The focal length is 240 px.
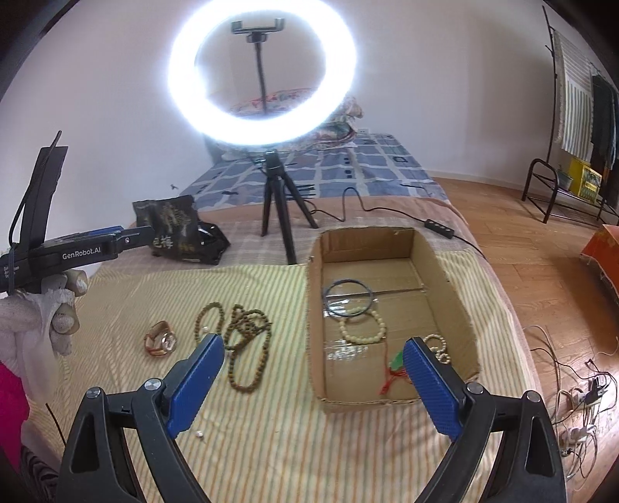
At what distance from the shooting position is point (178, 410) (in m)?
0.060

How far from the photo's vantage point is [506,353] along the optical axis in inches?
9.06

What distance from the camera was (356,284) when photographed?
355 millimetres

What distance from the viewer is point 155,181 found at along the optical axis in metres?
0.733

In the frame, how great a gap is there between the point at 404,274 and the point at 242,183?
660 millimetres

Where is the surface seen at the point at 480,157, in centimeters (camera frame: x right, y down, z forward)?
(126.8, -83.9, 130.6)

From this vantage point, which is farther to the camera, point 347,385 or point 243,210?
point 243,210

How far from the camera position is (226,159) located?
110.4cm

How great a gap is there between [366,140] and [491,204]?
0.904 metres

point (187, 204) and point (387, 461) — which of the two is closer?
point (387, 461)

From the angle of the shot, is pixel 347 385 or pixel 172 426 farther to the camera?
pixel 347 385

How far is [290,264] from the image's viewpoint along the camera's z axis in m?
0.426

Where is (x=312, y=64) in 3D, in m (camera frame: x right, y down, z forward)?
(0.007, -1.280, 1.080)

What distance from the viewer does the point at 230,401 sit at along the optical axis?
0.798ft

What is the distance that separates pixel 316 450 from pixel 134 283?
0.484m

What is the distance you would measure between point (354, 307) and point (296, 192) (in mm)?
234

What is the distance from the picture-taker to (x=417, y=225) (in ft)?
1.550
